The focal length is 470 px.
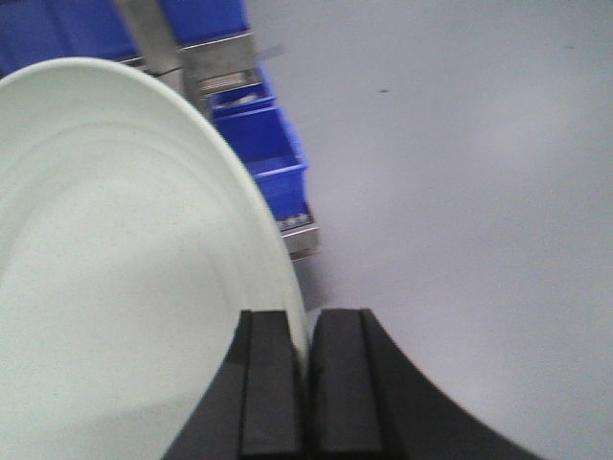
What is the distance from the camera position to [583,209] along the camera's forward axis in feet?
4.458

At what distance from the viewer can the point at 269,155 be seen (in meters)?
1.439

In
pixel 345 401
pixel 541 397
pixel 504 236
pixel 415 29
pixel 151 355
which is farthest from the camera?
pixel 415 29

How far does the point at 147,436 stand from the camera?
0.515ft

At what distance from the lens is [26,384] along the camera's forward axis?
0.174m

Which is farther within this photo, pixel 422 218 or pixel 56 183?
pixel 422 218

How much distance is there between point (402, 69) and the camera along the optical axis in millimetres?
1787

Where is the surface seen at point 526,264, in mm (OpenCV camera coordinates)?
(590, 133, 1283)

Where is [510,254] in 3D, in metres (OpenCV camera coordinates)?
(0.559, 0.109, 1.306)

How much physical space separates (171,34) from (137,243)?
635 millimetres

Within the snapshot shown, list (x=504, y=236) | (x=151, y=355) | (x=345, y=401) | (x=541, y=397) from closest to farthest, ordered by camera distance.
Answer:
1. (x=345, y=401)
2. (x=151, y=355)
3. (x=541, y=397)
4. (x=504, y=236)

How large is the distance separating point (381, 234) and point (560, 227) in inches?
19.38

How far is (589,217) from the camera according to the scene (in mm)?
1347

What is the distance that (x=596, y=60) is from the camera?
5.494 feet

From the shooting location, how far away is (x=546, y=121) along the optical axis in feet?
5.127

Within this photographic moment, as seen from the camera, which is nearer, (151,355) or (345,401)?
(345,401)

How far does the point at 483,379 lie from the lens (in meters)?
1.133

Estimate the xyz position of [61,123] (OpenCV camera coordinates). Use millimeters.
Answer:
(-87, -33, 171)

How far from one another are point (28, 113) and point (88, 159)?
2.8 cm

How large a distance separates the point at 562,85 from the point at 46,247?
180.3cm

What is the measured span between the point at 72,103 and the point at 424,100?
5.393 ft

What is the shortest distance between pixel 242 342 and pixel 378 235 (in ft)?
4.360

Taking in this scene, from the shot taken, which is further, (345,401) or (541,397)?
(541,397)
